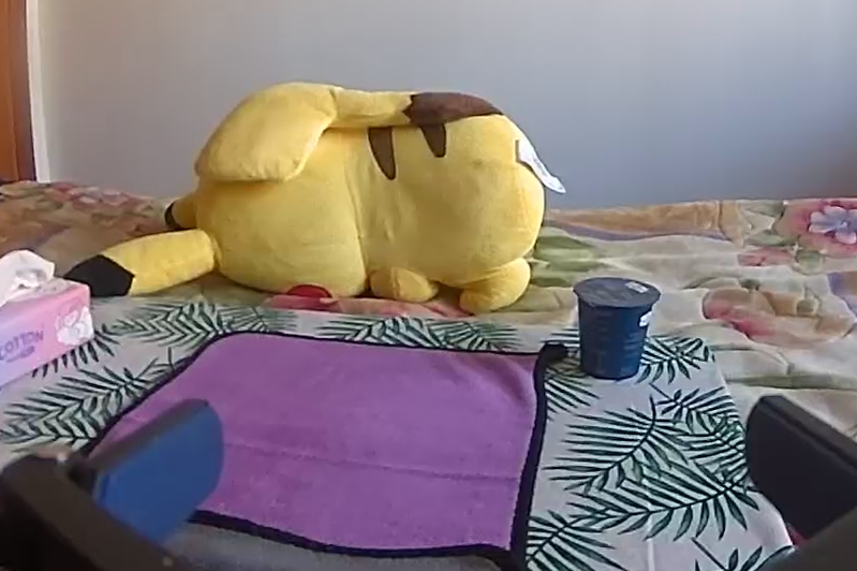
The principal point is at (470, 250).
Prompt: What are the camera-frame x, y, z coordinates of the dark blue cup, in millimetres? The axes are x right, y down, z forward.
Response: [93, 67, 589]

Prompt: In millimetres, what is the displacement from the camera's optical center to the yellow plush toy? Use the axes x right, y down, z forward.
Response: [-154, -28, 805]

